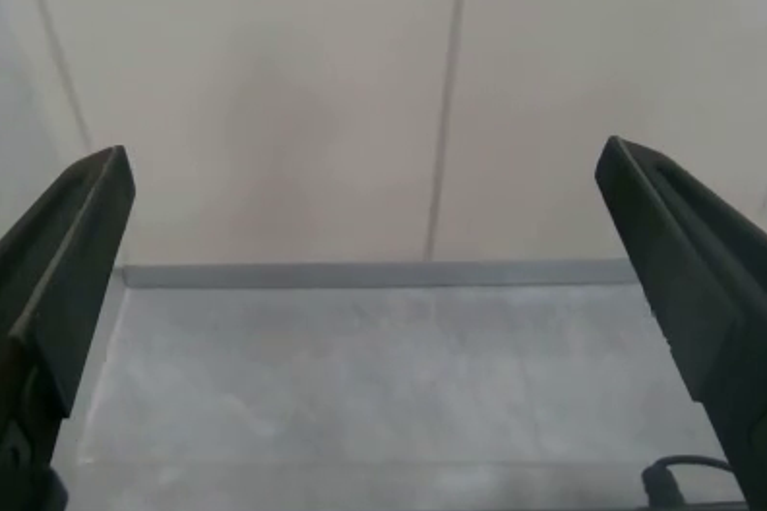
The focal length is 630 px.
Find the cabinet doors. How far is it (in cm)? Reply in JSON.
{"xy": [283, 30], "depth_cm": 59.5}
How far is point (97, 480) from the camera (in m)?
0.689
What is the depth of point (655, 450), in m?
0.719
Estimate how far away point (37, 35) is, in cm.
59.6
